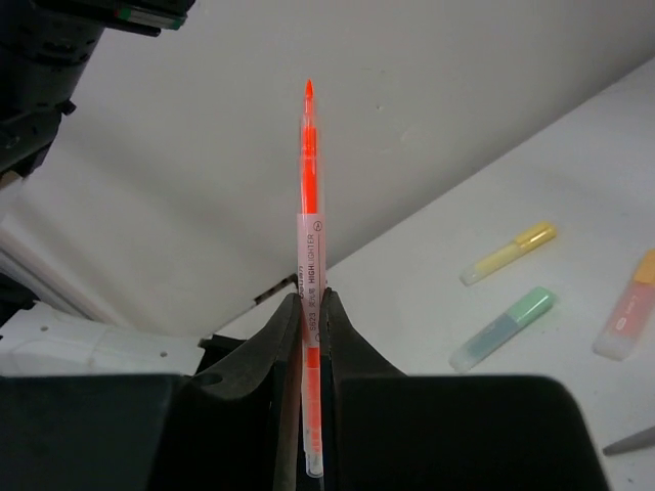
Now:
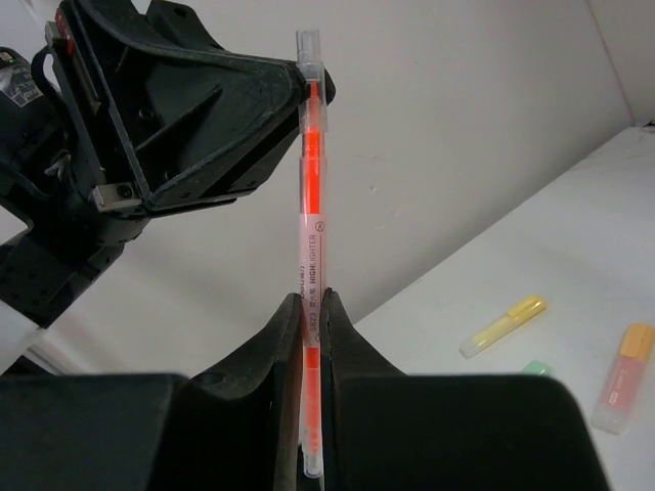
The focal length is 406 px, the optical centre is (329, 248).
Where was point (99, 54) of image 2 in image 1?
moved
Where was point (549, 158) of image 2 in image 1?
[573, 82]
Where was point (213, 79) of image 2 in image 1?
moved
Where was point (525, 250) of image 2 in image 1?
[538, 178]
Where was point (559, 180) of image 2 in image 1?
[582, 106]
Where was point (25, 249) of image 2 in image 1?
moved
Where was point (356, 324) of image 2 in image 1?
[354, 254]
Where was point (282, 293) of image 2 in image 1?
[279, 219]
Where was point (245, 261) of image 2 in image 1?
[239, 182]
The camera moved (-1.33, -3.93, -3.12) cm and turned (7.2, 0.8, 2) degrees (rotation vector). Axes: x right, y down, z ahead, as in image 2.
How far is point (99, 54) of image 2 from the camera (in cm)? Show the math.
In image 1: it moved, so can't triangulate
Depth by eye: about 17.3 cm
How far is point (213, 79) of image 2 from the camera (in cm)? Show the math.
In image 1: it moved, so can't triangulate
Depth by eye: about 15.3 cm
